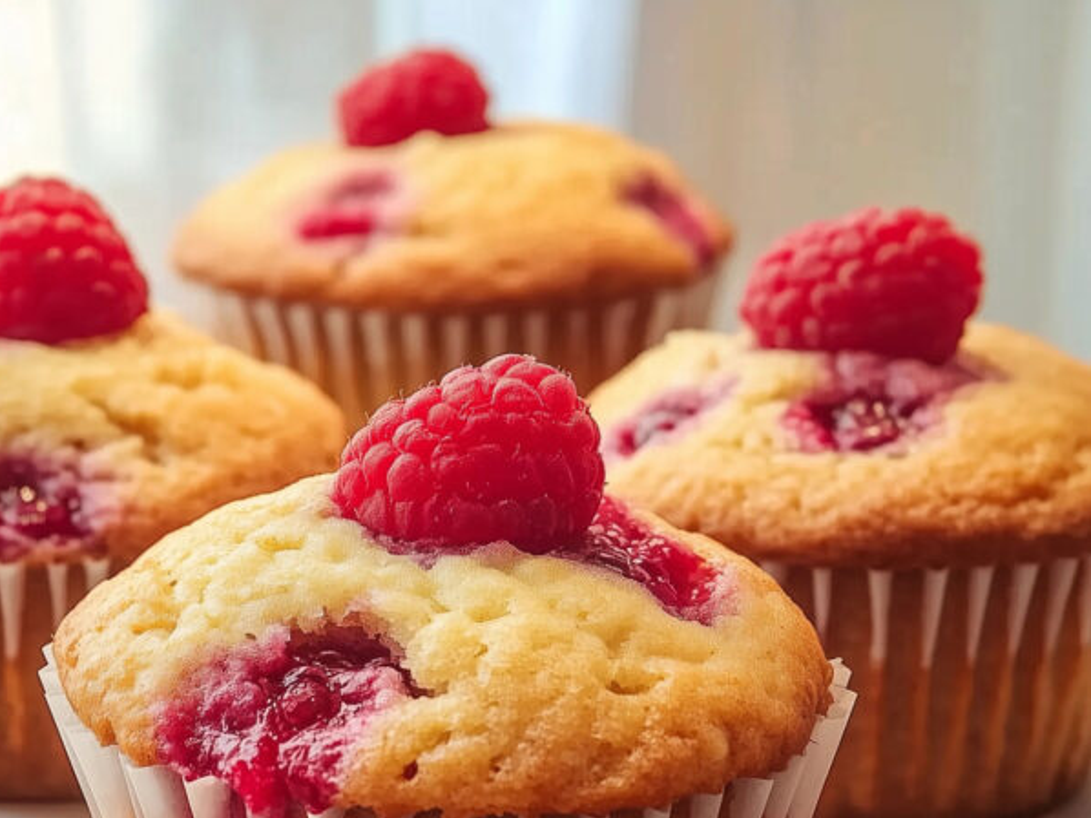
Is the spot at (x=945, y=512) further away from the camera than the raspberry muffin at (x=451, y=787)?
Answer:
Yes.
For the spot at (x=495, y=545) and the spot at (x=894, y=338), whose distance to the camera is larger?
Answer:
The spot at (x=894, y=338) is the farther one.
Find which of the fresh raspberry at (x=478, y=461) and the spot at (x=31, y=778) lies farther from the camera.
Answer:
The spot at (x=31, y=778) is more distant.
